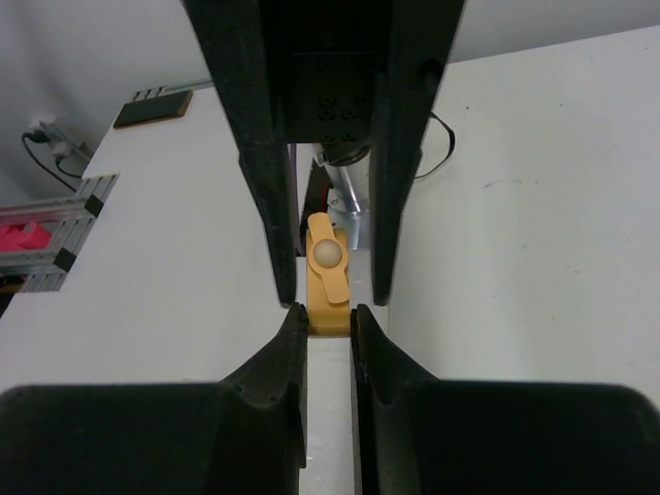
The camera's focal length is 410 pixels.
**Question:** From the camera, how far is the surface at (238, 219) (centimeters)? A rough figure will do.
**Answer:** Estimated at 58 centimeters.

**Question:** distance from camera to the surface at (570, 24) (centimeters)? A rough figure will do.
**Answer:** Maybe 61 centimeters.

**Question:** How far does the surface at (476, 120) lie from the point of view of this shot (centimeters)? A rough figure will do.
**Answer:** The surface at (476, 120) sits about 56 centimeters away.

